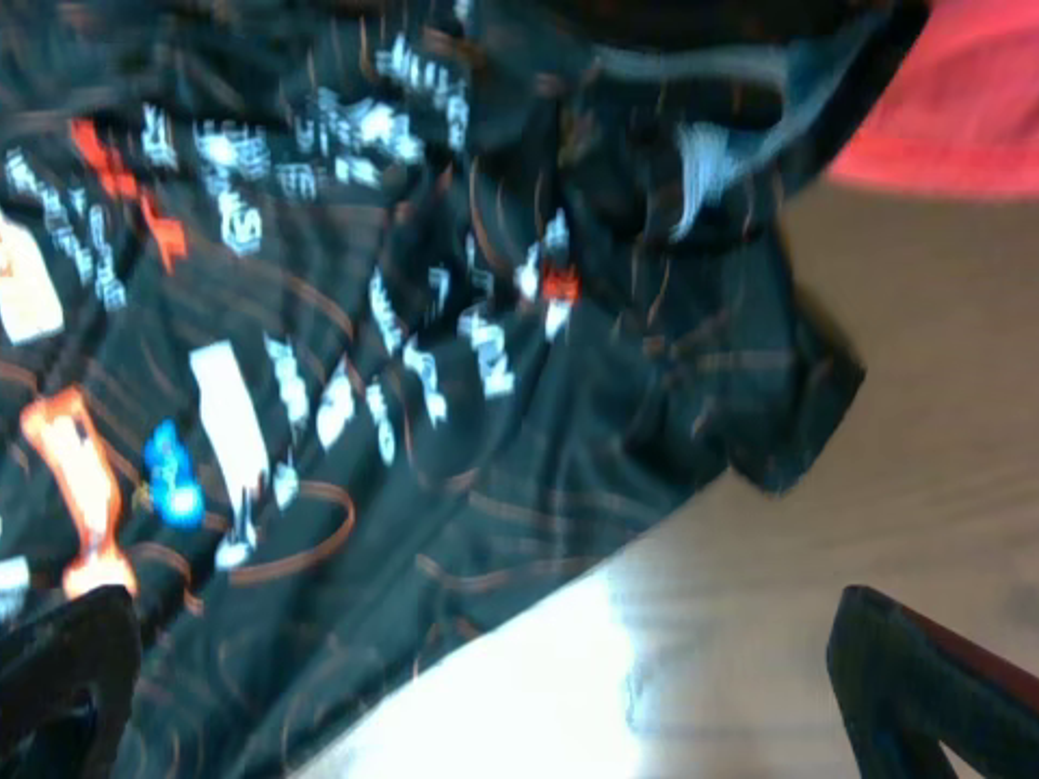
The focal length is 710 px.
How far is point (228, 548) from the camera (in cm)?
29.8
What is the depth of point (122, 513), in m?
0.298
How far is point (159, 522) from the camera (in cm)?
29.8
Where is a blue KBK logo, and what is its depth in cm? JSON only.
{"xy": [176, 494], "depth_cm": 29.6}
